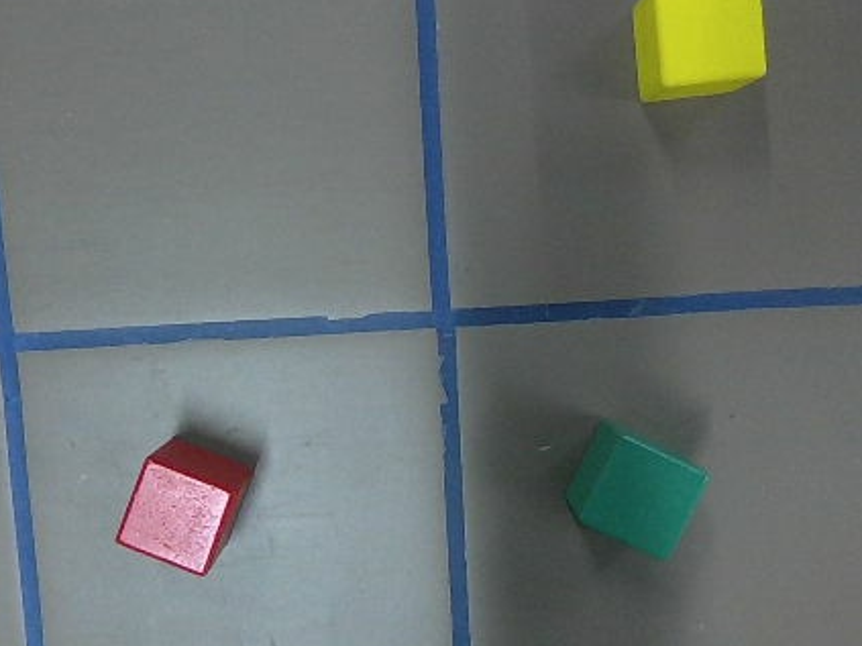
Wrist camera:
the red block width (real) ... 0.051 m
